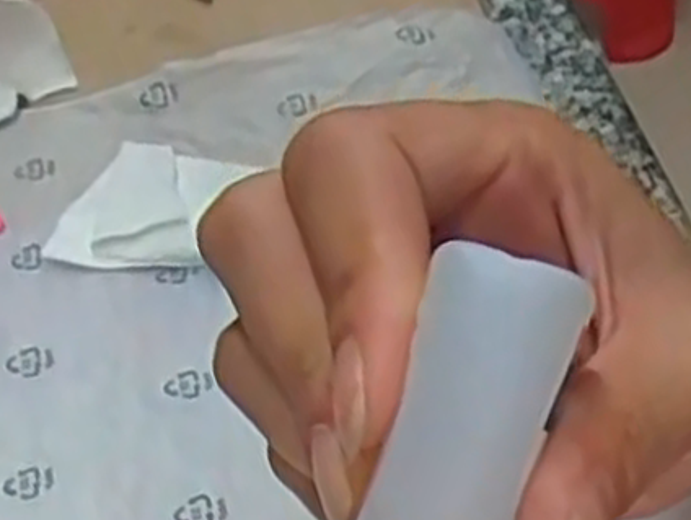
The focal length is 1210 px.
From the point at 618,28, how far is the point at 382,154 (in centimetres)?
150.4

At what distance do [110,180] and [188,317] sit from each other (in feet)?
0.204

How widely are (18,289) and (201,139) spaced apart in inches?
2.90

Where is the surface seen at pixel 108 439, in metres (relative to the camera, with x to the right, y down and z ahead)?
(-0.060, 0.045, 0.305)

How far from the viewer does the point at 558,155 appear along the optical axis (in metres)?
0.175

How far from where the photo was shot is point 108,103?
1.286 ft

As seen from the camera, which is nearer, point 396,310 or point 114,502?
point 396,310

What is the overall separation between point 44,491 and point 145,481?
25mm

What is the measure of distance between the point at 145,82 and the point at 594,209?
0.239m

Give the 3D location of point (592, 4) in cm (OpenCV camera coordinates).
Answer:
(31.4, -32.4, 153.2)

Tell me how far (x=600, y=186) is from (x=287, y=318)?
0.177 ft

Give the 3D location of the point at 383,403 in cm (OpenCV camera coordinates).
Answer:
(0.5, 1.7, 14.1)

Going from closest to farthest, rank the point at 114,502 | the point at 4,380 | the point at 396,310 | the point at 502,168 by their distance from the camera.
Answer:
the point at 396,310 → the point at 502,168 → the point at 114,502 → the point at 4,380

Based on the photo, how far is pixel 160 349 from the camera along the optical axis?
31.9 centimetres

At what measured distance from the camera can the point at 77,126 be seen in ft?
1.281

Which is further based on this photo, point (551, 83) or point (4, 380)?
point (551, 83)

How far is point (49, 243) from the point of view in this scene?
0.350m

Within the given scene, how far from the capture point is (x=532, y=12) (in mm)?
421

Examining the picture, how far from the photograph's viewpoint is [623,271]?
0.177m

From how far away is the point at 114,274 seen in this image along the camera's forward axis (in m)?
0.341

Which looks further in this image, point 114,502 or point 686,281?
point 114,502

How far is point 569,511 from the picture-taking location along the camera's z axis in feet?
0.438

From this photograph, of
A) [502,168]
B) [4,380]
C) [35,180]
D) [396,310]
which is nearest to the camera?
[396,310]
